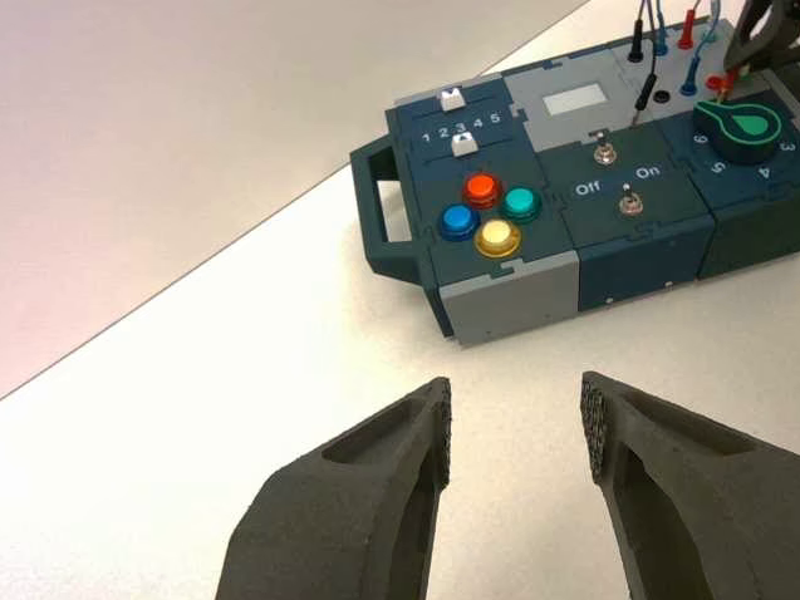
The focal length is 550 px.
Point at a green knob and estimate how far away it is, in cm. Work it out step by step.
Pixel: (742, 126)
Edges: (701, 130), (778, 136)
Size in the image = sqrt((778 - 701)**2 + (136 - 130)**2) = 77 px
Real size ~ 5.4 cm
Distance from the camera = focal length * real size / size in the image = 550 * 5.4 / 77 = 38.6 cm
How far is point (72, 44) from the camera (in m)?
0.346
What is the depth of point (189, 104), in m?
0.418
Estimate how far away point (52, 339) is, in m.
0.466
